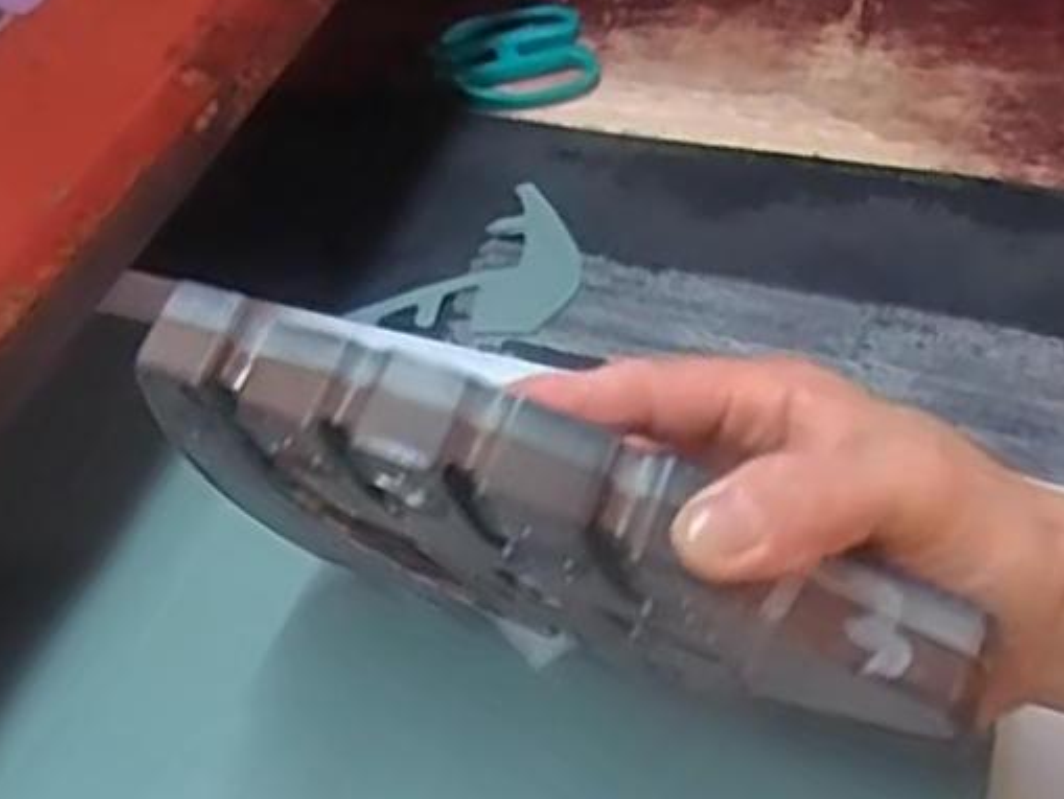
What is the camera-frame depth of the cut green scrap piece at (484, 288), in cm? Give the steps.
Edge pixels: (354, 320), (534, 184)
Physical size across the line of sight ≈ 9.3 cm
Size in pixels = √((534 − 354)² + (320 − 184)²) = 226 px
Focal length ≈ 1390 px
Depth = focal length × physical size / size in pixels = 1390 × 9.3 / 226 = 57.2 cm
